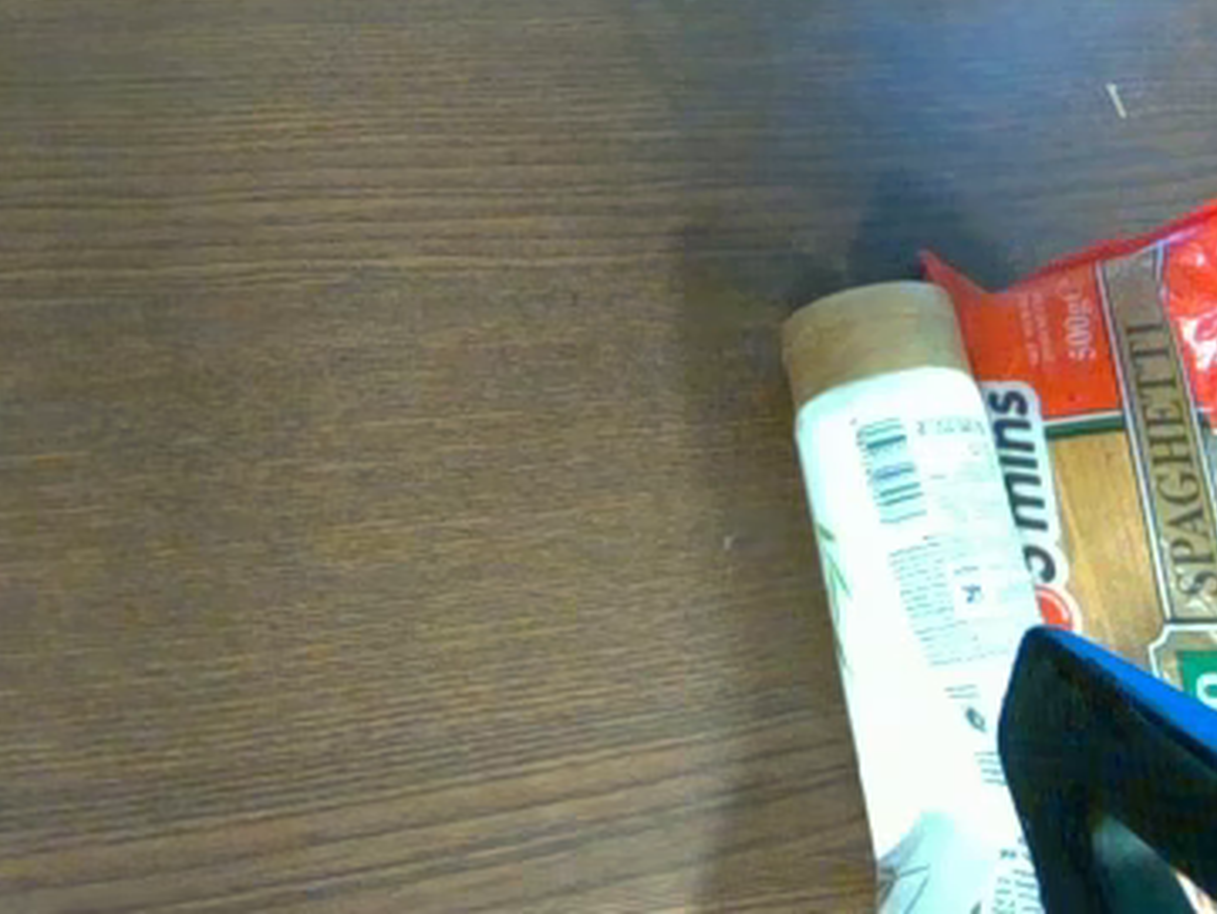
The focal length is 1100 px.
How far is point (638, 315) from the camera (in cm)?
33.6
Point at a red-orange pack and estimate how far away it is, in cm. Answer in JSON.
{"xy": [1100, 338], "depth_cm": 29.4}
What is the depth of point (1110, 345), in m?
0.292
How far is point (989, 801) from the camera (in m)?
0.255
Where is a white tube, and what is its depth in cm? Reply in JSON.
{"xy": [915, 527], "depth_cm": 27.8}
